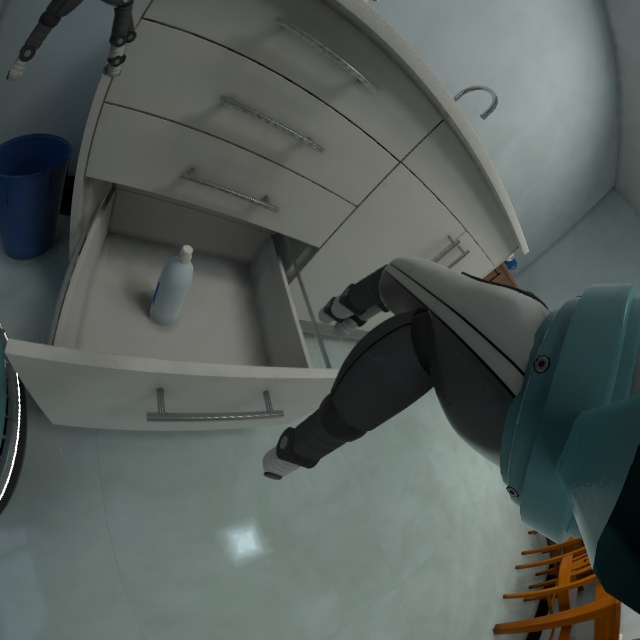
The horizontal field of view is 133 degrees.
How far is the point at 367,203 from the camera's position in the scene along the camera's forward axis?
1.945ft

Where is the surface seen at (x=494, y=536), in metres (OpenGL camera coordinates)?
(1.106, -1.372, -1.102)

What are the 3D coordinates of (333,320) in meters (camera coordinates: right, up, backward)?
(0.010, 0.000, -0.202)

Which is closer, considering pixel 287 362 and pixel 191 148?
pixel 191 148

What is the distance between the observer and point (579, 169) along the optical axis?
1.30 metres

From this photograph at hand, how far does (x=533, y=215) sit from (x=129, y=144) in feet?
8.59

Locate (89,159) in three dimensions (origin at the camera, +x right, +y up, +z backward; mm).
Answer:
(-396, 276, -295)

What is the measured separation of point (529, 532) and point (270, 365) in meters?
2.69

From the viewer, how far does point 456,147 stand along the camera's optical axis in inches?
19.51

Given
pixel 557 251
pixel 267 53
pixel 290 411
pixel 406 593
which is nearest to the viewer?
pixel 267 53

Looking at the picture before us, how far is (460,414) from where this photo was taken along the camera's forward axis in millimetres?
62

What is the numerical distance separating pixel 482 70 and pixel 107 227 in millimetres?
1577

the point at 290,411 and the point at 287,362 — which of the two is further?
the point at 287,362

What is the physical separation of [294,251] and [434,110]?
50.2 centimetres

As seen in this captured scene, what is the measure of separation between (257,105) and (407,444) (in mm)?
1321

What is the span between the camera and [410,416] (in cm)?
127.9

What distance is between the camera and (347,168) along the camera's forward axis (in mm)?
499

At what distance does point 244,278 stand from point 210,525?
0.71 metres

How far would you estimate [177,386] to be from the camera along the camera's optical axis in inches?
12.13

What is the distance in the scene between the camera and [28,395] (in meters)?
0.37

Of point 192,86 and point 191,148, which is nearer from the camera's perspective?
point 192,86

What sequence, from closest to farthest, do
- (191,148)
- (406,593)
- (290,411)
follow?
(191,148) → (290,411) → (406,593)

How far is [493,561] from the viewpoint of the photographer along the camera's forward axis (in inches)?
37.67
